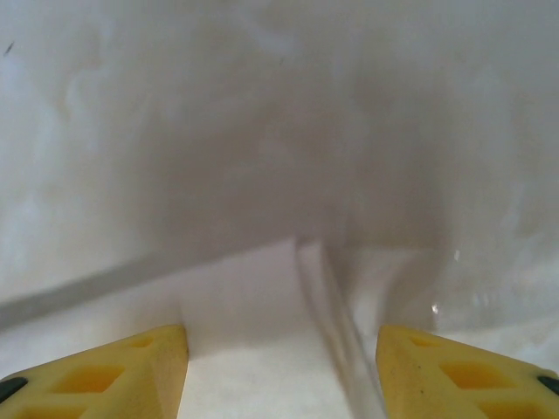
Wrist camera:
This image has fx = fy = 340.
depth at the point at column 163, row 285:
9.9 cm.
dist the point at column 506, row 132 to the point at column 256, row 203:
6.3 cm.
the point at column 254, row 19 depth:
7.8 cm.
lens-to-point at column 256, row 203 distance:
9.0 cm.
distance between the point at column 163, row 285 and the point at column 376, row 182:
6.6 cm.
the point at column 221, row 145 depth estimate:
8.7 cm.
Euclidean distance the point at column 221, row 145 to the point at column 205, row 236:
2.5 cm.
